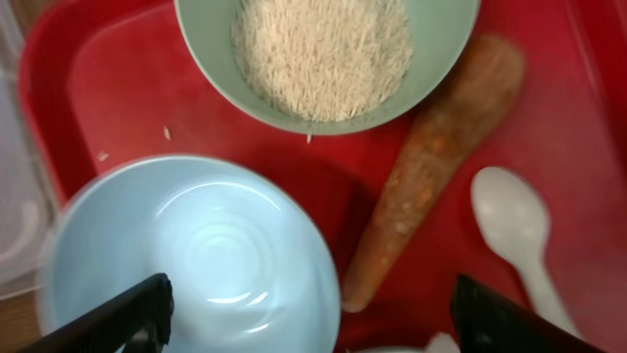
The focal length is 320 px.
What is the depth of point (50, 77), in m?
0.166
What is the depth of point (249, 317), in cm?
17.0
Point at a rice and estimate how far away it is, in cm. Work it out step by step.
Pixel: (323, 49)
Endpoints: (236, 60), (409, 60)
Apparent span = 409 - 236 = 173 px
True span ≈ 8.7 cm
Distance from the camera = focal length × true span / apparent span = 320 × 8.7 / 173 = 16.1 cm
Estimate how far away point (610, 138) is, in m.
0.168
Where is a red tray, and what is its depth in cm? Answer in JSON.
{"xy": [114, 84], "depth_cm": 17.2}
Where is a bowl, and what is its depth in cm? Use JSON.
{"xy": [183, 217], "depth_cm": 16.3}
